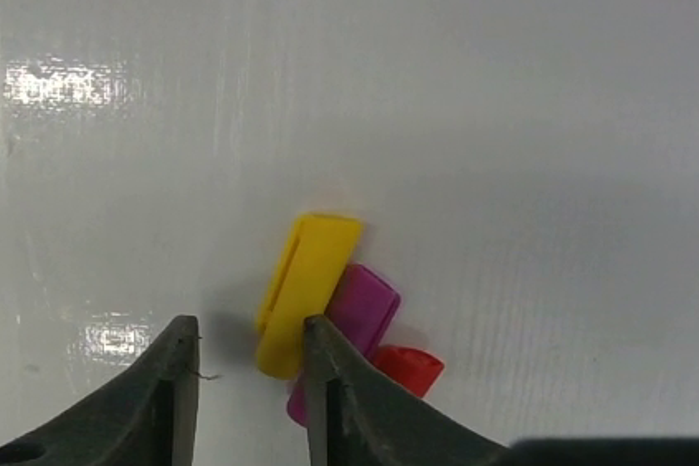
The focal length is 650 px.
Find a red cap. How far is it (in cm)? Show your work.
Pixel: (410, 372)
Opposite edges: (381, 345), (434, 382)
Size in the image = √((434 - 381)² + (382 - 345)²) = 65 px
True size ≈ 1.5 cm
Depth = focal length × true size / size in the image = 650 × 1.5 / 65 = 15.0 cm
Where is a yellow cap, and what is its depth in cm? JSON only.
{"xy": [308, 288], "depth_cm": 14.9}
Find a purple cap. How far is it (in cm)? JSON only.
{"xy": [366, 301], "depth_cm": 14.9}
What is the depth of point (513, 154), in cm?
14.5
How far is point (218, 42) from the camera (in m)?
0.140
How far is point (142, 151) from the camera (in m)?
0.148
